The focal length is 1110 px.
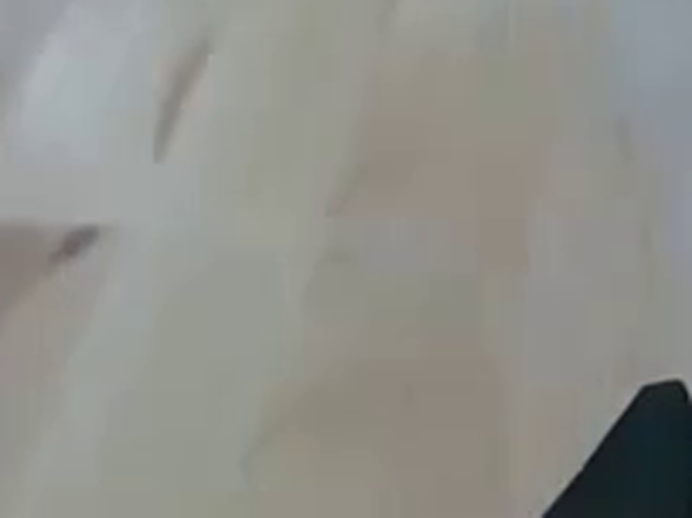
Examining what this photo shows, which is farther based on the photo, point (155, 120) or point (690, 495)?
point (155, 120)

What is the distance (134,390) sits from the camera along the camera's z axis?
0.228m

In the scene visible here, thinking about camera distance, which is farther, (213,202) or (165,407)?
(213,202)

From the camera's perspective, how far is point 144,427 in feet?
0.726

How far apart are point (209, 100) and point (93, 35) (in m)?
0.043

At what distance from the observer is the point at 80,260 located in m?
0.253

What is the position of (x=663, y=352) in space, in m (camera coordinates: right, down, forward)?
(0.059, 0.018, 0.203)

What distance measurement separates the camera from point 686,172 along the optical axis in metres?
0.227

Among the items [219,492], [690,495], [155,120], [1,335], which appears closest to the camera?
[690,495]

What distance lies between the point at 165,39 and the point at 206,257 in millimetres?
74

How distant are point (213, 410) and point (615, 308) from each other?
0.255ft

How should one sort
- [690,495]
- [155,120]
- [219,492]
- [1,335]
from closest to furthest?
[690,495]
[219,492]
[1,335]
[155,120]

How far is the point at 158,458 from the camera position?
0.217 metres

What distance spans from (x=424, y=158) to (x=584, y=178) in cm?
3.6

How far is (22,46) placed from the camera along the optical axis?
0.304m

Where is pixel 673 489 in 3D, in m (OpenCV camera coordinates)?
(0.023, 0.017, 0.077)

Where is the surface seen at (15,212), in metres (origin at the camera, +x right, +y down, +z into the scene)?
(-0.068, -0.010, 0.266)

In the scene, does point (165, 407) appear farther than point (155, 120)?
No

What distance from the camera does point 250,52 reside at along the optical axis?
284mm

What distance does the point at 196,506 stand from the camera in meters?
0.208

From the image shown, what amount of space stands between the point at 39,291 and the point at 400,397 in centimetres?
8.2

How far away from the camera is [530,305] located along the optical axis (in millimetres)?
218

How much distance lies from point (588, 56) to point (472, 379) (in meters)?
0.090
